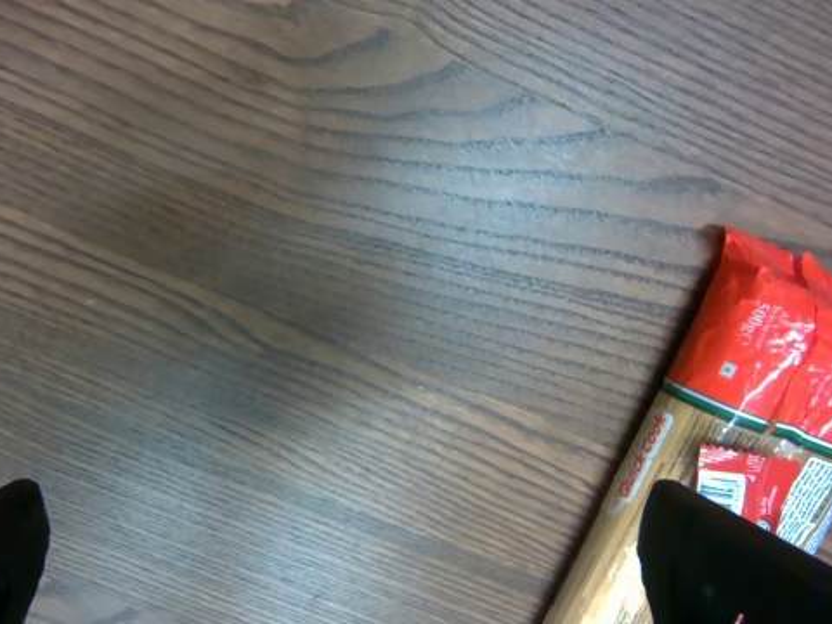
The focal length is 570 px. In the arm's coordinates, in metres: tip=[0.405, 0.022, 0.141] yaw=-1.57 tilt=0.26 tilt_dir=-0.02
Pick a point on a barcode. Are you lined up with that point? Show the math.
Barcode: at (720, 484)
Spot straight below the gripper: (330, 326)
Error right in the picture ~ 0.150 m
Error up in the picture ~ -0.052 m
Picture right, in the arm's axes = (cos(yaw), sin(yaw)) = (cos(-1.57), sin(-1.57)) = (0.001, -1.000)
Picture up, in the arm's axes = (-sin(yaw), cos(yaw)) = (1.000, 0.001)
Move = error right * picture right + error up * picture up = 0.150 * (0.001, -1.000) + (-0.052) * (1.000, 0.001) = (-0.052, -0.150) m
New position = tip + move = (0.405, 0.022) + (-0.052, -0.150) = (0.353, -0.128) m
Length of the move = sqrt((-0.052)**2 + (-0.150)**2) = 0.159 m
Lined up (within 0.02 m)? 0.159 >= 0.02, so no
